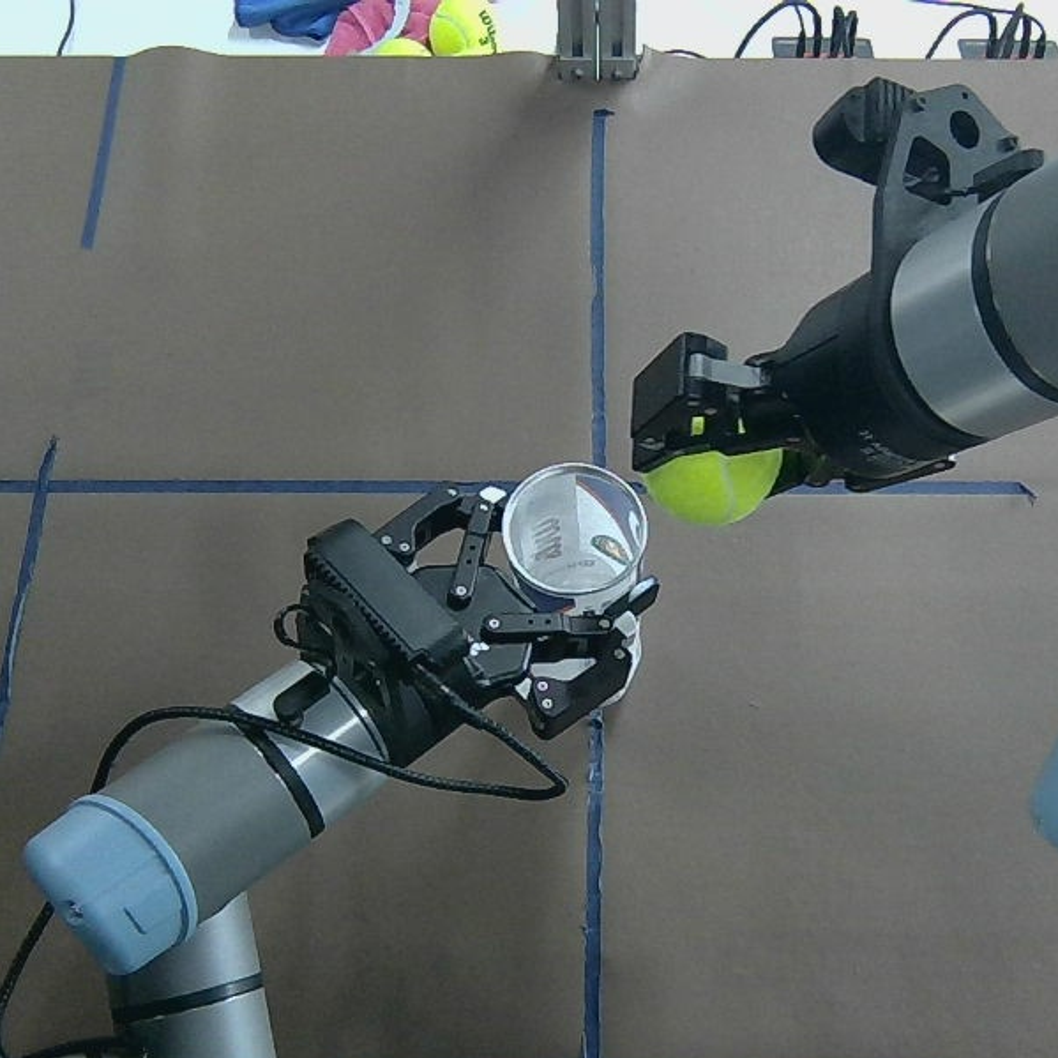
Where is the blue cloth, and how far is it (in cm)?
(317, 20), 117.1 cm
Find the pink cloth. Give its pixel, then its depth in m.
(361, 27), 1.163 m
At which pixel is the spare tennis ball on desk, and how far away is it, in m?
(458, 27), 1.114 m
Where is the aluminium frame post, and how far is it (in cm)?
(596, 39), 99.2 cm
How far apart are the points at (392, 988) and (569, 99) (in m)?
0.717
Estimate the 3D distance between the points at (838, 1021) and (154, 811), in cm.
44.1
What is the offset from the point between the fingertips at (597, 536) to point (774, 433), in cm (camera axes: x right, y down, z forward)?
7.6, -2.7, -18.1
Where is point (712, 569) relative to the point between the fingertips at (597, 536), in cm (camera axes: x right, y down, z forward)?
7.7, 0.8, 19.4
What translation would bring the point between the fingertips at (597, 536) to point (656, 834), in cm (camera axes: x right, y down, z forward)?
3.5, 18.5, 12.4
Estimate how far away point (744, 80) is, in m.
1.030
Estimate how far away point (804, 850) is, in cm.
80.6
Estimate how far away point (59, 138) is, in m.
1.005
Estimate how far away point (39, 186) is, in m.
0.987
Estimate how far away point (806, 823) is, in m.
0.814
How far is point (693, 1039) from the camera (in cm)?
76.2
